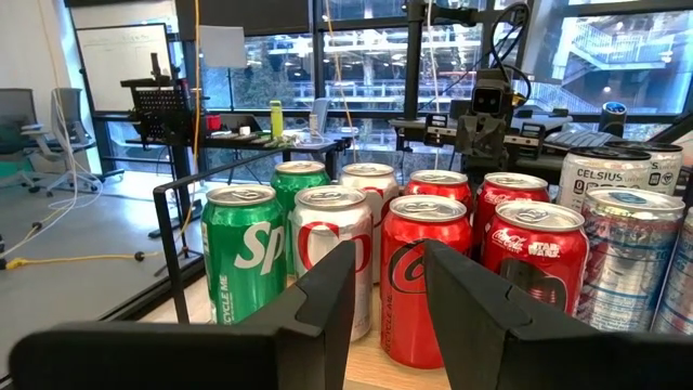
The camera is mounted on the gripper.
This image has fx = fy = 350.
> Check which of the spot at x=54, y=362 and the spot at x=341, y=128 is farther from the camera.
the spot at x=341, y=128
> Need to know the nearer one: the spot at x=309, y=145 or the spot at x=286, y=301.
the spot at x=286, y=301
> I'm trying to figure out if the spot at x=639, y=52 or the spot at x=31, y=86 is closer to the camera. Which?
the spot at x=639, y=52
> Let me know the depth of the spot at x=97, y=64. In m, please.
roughly 3.81 m
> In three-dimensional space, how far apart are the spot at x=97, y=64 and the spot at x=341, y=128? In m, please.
roughly 2.84 m
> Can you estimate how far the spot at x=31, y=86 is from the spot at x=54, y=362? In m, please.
roughly 5.05 m
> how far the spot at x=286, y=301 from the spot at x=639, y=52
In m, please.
roughly 3.92 m
